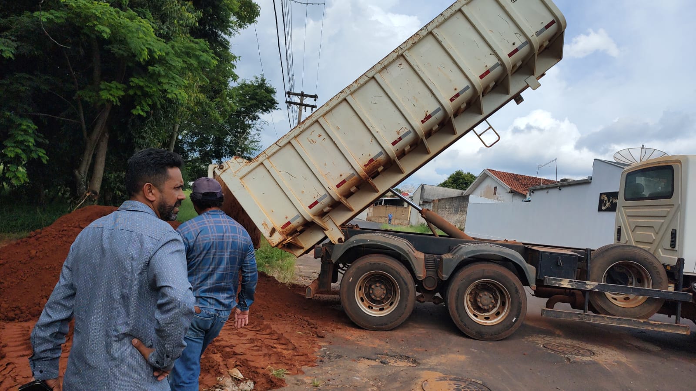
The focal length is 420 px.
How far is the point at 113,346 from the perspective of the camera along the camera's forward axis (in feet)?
5.44

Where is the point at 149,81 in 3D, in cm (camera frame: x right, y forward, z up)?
(-473, 999, 272)

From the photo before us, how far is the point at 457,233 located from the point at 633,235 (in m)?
2.79

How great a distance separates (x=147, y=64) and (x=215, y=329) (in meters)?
9.39

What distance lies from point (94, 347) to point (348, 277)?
14.1 ft

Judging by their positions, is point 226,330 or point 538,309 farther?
point 538,309

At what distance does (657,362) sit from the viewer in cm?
534

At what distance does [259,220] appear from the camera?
225 inches

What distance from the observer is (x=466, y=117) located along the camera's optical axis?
20.6ft

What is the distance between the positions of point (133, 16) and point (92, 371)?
9725 millimetres

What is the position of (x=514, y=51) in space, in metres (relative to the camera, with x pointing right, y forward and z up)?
(2.28, 5.73, 1.98)

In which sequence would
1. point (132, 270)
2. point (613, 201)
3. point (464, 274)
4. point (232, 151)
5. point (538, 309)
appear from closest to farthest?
point (132, 270) → point (464, 274) → point (538, 309) → point (613, 201) → point (232, 151)

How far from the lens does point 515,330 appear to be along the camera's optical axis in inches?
224

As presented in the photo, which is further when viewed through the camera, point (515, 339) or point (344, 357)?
point (515, 339)

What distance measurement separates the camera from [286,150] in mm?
5820

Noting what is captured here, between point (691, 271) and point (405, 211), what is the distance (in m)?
40.3

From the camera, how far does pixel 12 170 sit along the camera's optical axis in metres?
9.04

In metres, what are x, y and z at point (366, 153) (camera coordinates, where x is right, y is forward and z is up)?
(0.25, 5.75, 0.58)

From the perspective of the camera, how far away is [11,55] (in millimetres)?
8062

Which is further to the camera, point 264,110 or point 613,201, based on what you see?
point 264,110

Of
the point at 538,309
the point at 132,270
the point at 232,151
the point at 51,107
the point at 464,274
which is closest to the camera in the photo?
the point at 132,270

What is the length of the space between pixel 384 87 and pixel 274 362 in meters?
3.71

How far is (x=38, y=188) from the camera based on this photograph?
1227cm
